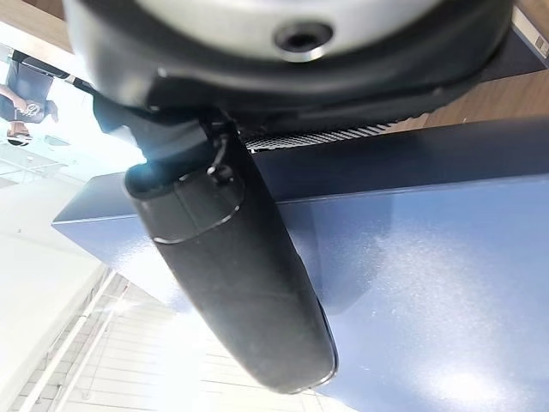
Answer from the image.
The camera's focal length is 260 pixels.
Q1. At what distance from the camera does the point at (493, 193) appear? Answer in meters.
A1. 0.072

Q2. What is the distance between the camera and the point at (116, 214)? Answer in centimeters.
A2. 9.8

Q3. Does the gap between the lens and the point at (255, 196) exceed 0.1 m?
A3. no

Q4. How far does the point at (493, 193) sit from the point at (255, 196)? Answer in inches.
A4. 2.6

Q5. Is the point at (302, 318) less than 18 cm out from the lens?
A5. yes

